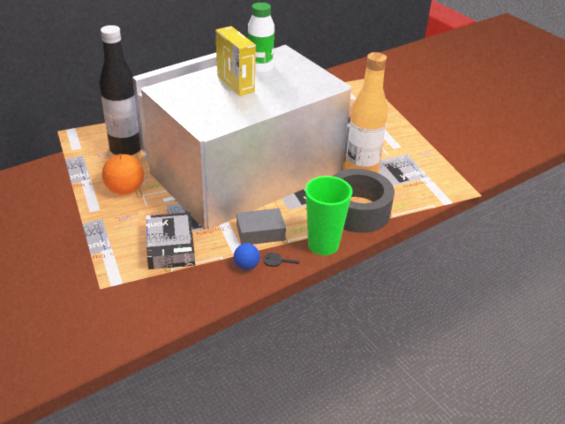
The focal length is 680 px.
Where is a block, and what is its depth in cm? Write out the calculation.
Position in the image: (260, 226)
Opposite edges: (238, 229), (284, 224)
Size in pixels = √((284 − 238)² + (229 − 224)²) = 46 px
Physical size ≈ 7.3 cm
Depth = focal length × physical size / size in pixels = 680 × 7.3 / 46 = 107.9 cm
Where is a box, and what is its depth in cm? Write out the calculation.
Position in the image: (236, 60)
Opposite edges: (235, 29), (237, 92)
Size in pixels = √((237 − 235)² + (92 − 29)²) = 63 px
Physical size ≈ 9.9 cm
Depth = focal length × physical size / size in pixels = 680 × 9.9 / 63 = 106.9 cm
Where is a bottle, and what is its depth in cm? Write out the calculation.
Position in the image: (368, 118)
Opposite edges: (363, 168), (376, 52)
Size in pixels = √((376 − 363)² + (168 − 52)²) = 117 px
Physical size ≈ 20.1 cm
Depth = focal length × physical size / size in pixels = 680 × 20.1 / 117 = 116.8 cm
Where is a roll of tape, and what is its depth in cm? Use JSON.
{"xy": [372, 192], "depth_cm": 115.5}
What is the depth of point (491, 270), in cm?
236.0
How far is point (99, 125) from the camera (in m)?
1.32
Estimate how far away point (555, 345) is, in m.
2.11
